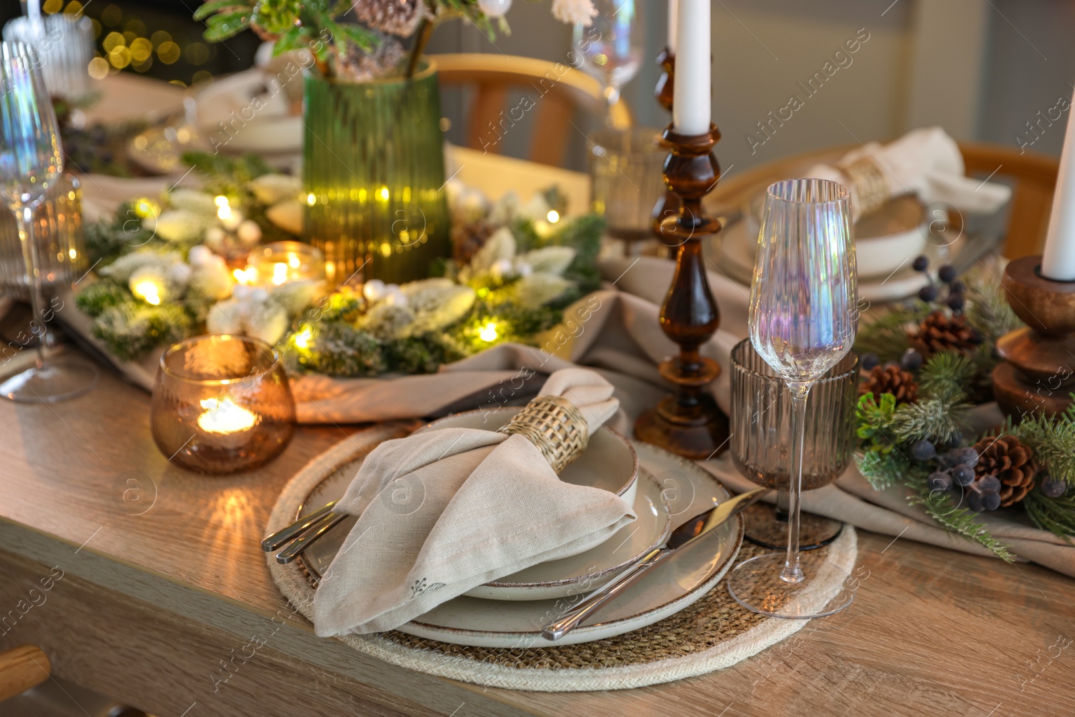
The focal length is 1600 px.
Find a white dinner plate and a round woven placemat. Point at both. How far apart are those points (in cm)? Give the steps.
White dinner plate: pixel (626, 604), depth ≈ 100.4 cm
Round woven placemat: pixel (564, 664), depth ≈ 97.4 cm
Gap in the image plane ≈ 5.1 cm
Depth gap = 100.4 − 97.4 = 3.0 cm
Total distance = √(gap in the image plane² + depth gap²) = √(5.1² + 3.0²) = 5.9 cm
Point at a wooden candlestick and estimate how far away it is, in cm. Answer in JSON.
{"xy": [689, 308], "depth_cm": 117.0}
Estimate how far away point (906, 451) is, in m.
1.109
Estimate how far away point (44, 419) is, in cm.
125.2
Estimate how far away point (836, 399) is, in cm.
104.0
